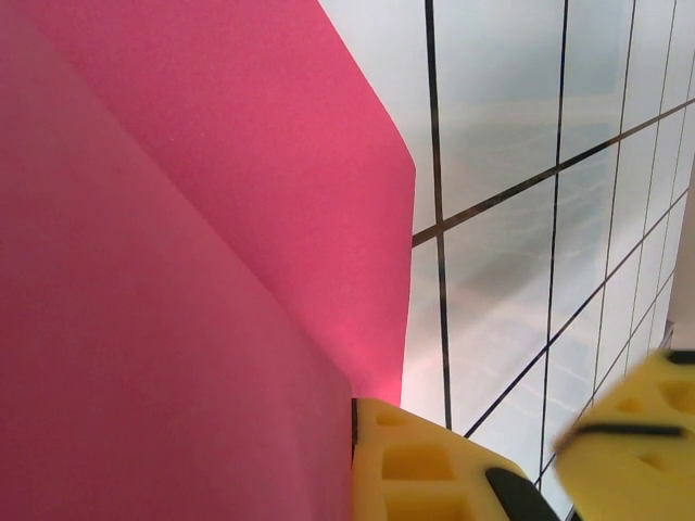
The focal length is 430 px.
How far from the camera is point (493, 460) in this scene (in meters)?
0.065

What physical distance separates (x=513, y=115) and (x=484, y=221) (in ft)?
0.141

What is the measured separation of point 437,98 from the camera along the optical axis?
131 millimetres

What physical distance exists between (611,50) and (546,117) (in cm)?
8.7

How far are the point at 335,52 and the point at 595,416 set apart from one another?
105 mm

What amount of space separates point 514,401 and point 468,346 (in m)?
0.071

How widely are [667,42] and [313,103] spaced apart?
0.340 metres

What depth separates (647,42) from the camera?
27.5cm

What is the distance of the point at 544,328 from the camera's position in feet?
0.767

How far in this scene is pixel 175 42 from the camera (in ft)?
0.260

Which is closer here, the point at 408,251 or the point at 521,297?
the point at 408,251

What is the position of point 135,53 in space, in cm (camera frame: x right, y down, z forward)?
(-3.8, -3.8, 7.6)

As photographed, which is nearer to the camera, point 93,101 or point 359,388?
point 93,101

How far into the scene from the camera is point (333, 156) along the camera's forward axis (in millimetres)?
105

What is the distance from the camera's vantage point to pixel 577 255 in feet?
0.827

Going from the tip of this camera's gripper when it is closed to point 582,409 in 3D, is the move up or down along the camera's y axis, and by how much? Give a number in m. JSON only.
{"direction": "down", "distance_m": 0.077}

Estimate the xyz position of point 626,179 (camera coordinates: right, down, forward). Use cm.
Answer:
(19.5, -5.8, 29.6)

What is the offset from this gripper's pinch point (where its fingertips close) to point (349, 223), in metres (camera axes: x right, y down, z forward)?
(0.000, -0.045, 0.018)

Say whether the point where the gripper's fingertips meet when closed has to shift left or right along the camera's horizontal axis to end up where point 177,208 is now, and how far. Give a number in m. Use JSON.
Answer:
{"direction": "left", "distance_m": 0.035}

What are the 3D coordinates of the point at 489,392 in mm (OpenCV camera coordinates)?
(66, 60, 198)

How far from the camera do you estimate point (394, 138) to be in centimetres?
11.9

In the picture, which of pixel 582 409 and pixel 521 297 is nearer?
pixel 521 297

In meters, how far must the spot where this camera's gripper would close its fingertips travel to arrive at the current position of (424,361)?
0.065

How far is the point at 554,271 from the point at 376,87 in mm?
165

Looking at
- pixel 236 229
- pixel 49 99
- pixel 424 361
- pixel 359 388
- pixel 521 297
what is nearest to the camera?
pixel 49 99

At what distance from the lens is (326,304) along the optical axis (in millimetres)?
111

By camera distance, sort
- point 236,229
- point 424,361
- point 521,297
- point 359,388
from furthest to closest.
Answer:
point 521,297 > point 424,361 > point 359,388 > point 236,229
